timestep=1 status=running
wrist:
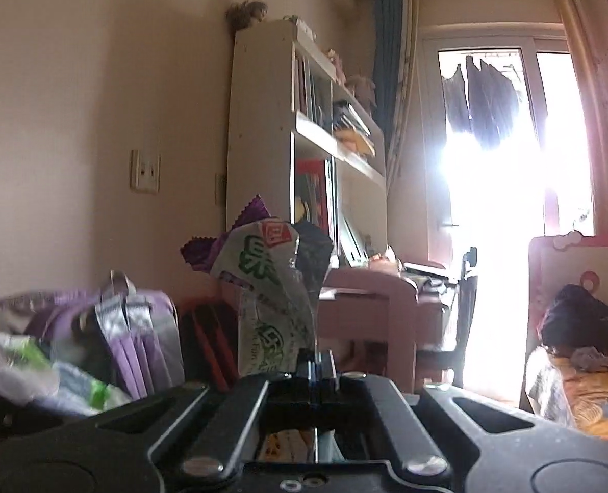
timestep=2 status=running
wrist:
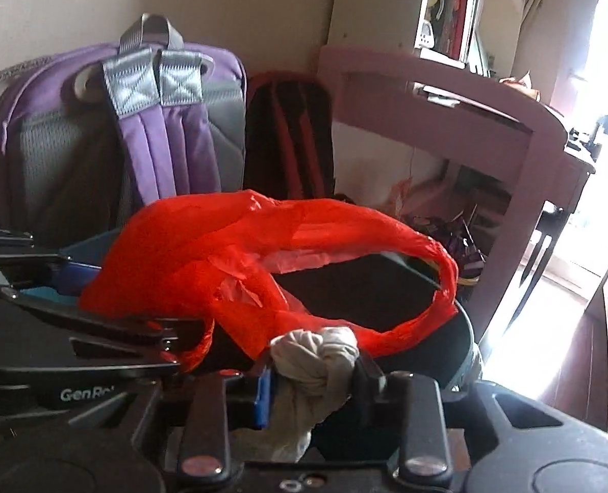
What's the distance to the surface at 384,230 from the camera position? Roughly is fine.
157 mm

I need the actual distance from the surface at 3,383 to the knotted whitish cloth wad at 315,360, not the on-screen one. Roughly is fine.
94 mm

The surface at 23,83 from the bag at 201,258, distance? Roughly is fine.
214 mm

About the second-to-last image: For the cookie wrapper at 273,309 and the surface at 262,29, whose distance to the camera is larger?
the surface at 262,29

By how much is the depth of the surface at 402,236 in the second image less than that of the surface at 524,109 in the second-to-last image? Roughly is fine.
1705 mm

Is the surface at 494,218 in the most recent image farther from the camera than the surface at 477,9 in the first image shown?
no

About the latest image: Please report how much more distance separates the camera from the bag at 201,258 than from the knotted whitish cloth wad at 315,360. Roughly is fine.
48 mm

